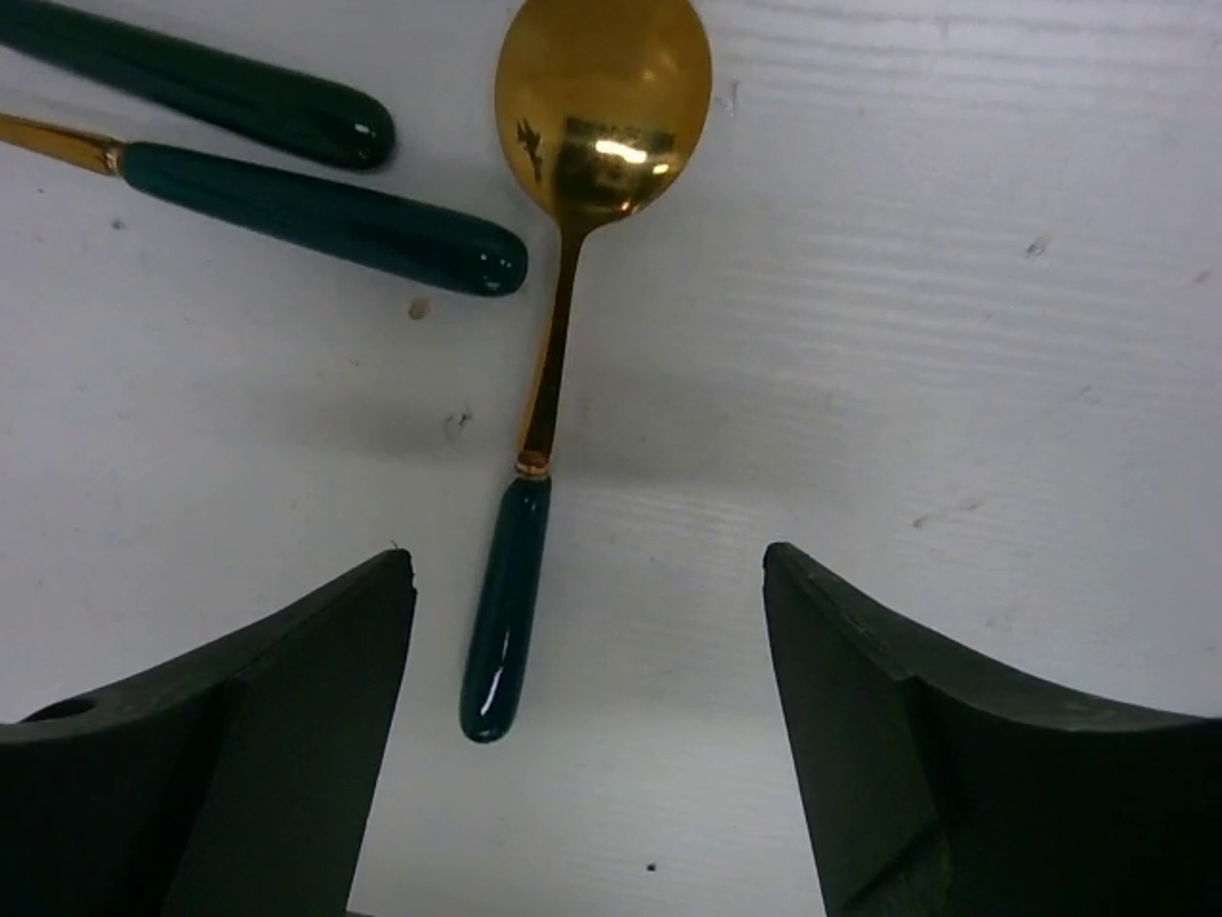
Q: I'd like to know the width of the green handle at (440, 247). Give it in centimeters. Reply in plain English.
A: About 1.3cm across.
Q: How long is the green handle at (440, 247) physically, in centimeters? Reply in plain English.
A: 8.3cm or so.
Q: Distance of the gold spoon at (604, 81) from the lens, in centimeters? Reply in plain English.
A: The depth is 13.2cm.
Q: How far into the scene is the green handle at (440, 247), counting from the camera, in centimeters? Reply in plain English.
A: That's 14.6cm.
